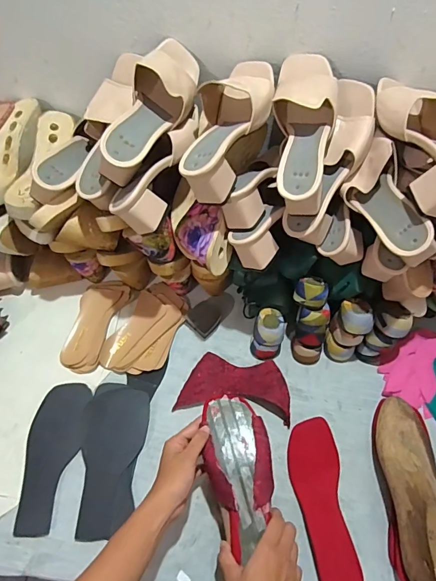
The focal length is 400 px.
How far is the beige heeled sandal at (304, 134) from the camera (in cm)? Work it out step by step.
Endpoints: (305, 54), (305, 215)
Actual span ≈ 22.5 cm
Span in the image = 215 - 54 = 161 px
Distance from the camera = focal length · actual span / span in the image = 400 · 22.5 / 161 = 55.9 cm
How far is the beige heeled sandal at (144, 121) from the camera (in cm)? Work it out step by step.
Endpoints: (182, 45), (118, 186)
Actual span ≈ 21.4 cm
Span in the image = √((182 - 118)² + (186 - 45)²) = 155 px
Distance from the camera = focal length · actual span / span in the image = 400 · 21.4 / 155 = 55.2 cm
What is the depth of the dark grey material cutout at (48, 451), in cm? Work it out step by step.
Endpoints: (68, 383), (33, 537)
Actual span ≈ 24.5 cm
Span in the image = √((68 - 33)² + (537 - 383)²) = 158 px
Distance from the camera = focal length · actual span / span in the image = 400 · 24.5 / 158 = 62.0 cm
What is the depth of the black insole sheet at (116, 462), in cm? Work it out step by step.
Endpoints: (120, 383), (103, 539)
Actual span ≈ 24.4 cm
Span in the image = √((120 - 103)² + (539 - 383)²) = 157 px
Distance from the camera = focal length · actual span / span in the image = 400 · 24.4 / 157 = 62.2 cm
